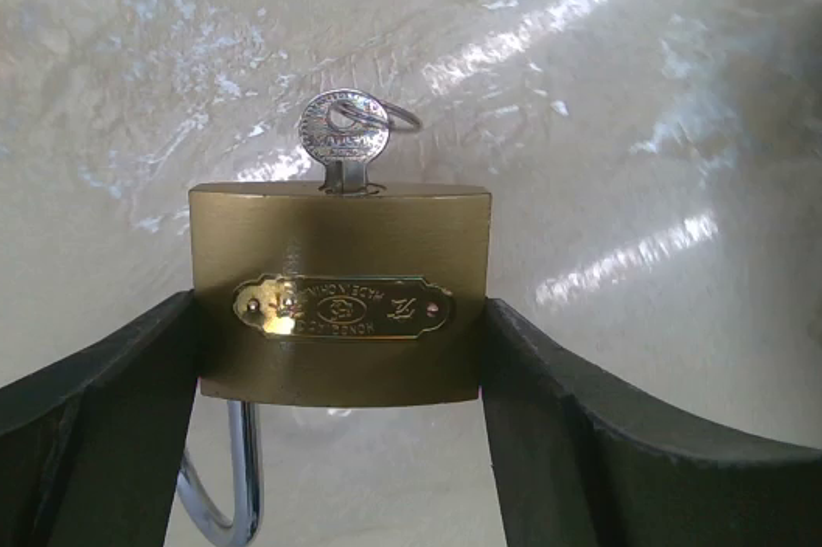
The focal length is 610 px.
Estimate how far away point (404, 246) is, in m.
0.132
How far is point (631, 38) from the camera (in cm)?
19.6
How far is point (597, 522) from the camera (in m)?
0.070
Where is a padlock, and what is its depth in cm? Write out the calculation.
Location: (341, 286)
Endpoints: (340, 90), (340, 406)
Size in pixels = 406 - 90 = 316 px
True size ~ 7.1 cm
Depth = focal length * true size / size in pixels = 610 * 7.1 / 316 = 13.7 cm
